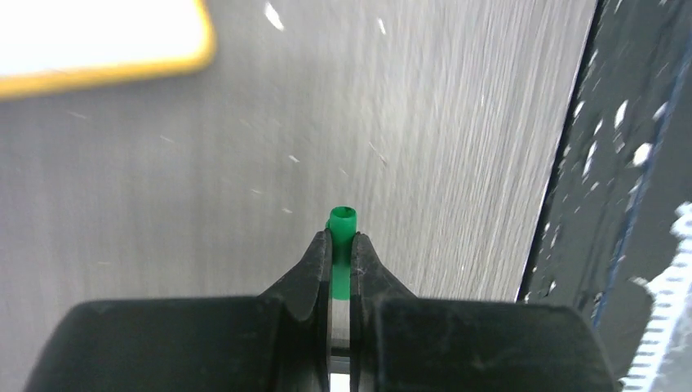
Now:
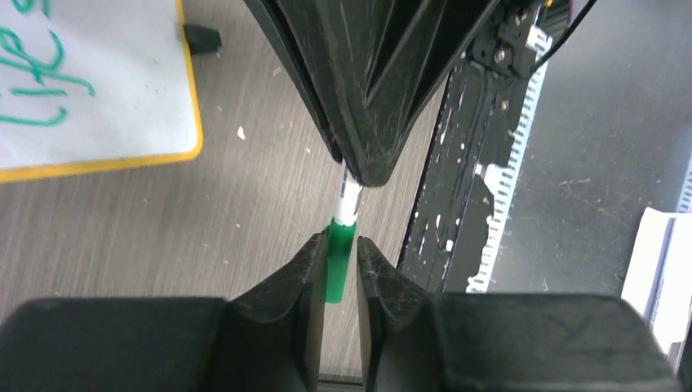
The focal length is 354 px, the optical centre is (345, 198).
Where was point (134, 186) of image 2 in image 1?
[148, 122]
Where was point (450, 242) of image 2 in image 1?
[643, 148]
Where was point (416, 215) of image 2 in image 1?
[578, 109]
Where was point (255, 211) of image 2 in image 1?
[314, 135]
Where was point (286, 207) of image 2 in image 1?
[358, 124]
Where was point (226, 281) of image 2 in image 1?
[293, 236]
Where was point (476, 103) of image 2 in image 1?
out of view
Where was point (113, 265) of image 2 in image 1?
[151, 226]
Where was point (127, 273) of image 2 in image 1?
[170, 235]
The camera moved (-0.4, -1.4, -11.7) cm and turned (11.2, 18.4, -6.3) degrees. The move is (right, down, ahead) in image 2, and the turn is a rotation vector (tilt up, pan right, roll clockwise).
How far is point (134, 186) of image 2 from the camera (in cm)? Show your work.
Match in image 1: (148, 122)
Lens distortion: small
Corrected for the turn = (148, 122) rotated by (-11.2, -18.4, 6.3) degrees = (-20, 148)
Parallax in x = -20 - 134 = -154 px
Pixels from centre = -20 - 345 = -365 px
Depth = (focal length * move right - pixels from centre * move ahead) / parallax = (354 * (-0.4) - (-365) * (-11.7)) / (-154) = (-141.6 - 4270.5) / (-154) = -4412.1 / (-154) = 28.7 cm
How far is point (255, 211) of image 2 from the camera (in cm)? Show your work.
Match in image 1: (314, 135)
Lens distortion: small
Corrected for the turn = (314, 135) rotated by (-11.2, -18.4, 6.3) degrees = (197, 193)
Parallax in x = 197 - 255 = -58 px
Pixels from centre = 197 - 345 = -148 px
Depth = (focal length * move right - pixels from centre * move ahead) / parallax = (354 * (-0.4) - (-148) * (-11.7)) / (-58) = (-141.6 - 1731.6) / (-58) = -1873.2 / (-58) = 32.3 cm
